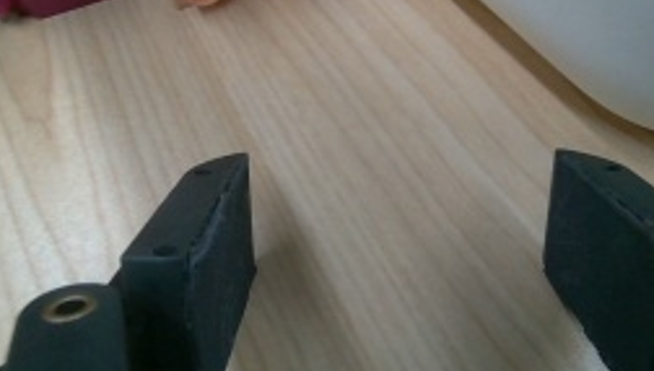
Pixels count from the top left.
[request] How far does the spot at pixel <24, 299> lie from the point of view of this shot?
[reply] 10.9 cm
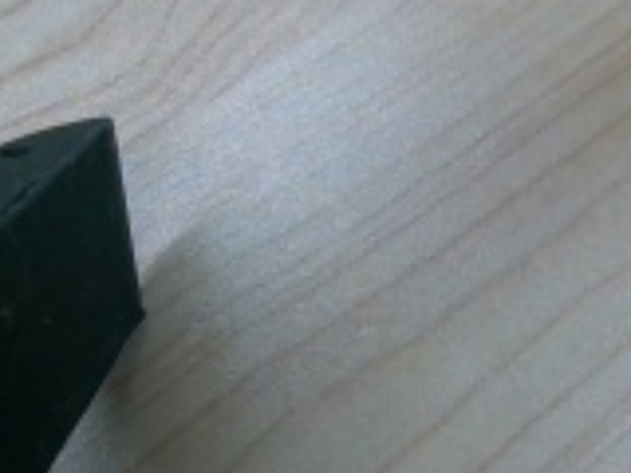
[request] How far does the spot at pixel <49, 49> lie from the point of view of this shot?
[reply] 11.7 cm
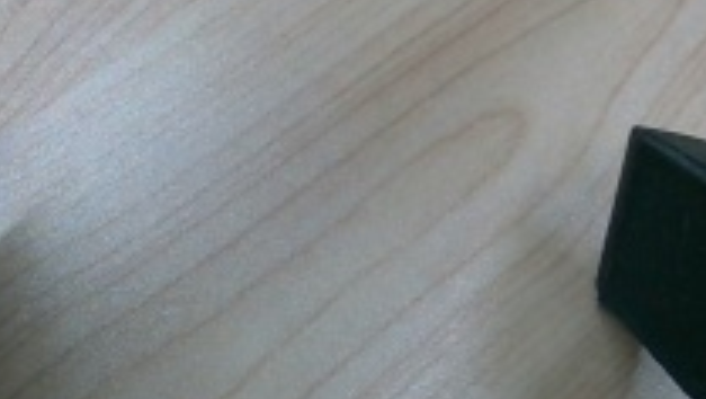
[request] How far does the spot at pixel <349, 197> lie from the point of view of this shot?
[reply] 10.5 cm
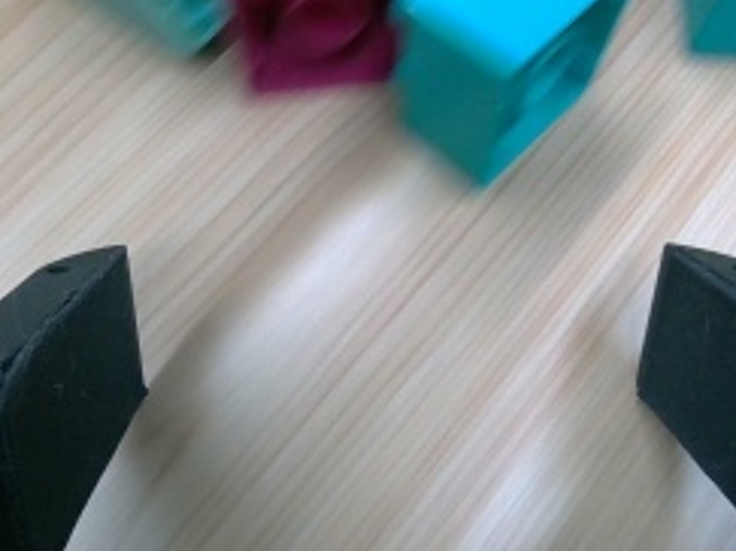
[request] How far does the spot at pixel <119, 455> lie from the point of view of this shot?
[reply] 9.8 cm
